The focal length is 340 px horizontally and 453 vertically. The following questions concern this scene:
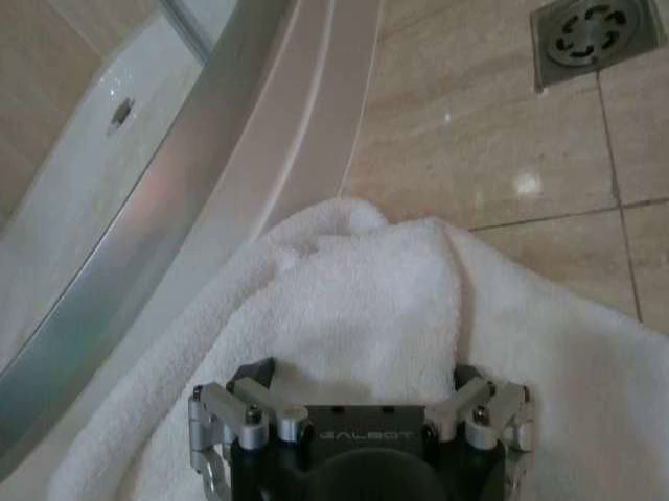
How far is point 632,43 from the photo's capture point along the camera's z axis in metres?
0.310

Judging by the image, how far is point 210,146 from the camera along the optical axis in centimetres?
32.0

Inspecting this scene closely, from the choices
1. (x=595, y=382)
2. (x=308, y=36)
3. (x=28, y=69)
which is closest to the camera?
(x=595, y=382)

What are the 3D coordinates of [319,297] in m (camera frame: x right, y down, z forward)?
(-0.013, 0.021, 0.230)

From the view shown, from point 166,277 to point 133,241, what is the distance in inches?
1.46

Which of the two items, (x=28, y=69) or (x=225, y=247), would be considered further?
(x=28, y=69)

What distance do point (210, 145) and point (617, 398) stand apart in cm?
33.5

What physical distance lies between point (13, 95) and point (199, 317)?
922mm

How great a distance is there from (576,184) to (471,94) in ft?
0.471

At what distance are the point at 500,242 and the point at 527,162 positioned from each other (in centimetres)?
6.9

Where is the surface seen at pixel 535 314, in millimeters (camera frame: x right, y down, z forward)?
(125, 27, 214)

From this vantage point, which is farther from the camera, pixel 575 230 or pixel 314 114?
pixel 314 114

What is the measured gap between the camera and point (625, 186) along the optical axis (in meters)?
0.272

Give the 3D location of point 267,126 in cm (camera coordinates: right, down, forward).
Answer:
(-7.5, -10.2, 35.4)

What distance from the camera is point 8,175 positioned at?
2.573 ft

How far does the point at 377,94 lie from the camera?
47.7 centimetres

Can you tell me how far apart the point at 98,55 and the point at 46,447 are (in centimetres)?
90.6

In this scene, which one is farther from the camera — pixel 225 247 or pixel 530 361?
pixel 225 247

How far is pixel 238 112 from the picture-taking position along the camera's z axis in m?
0.334

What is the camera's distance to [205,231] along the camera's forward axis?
32.8 centimetres

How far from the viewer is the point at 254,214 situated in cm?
35.7

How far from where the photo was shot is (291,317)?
23.1cm

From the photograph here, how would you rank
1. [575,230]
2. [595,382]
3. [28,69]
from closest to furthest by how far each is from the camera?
1. [595,382]
2. [575,230]
3. [28,69]
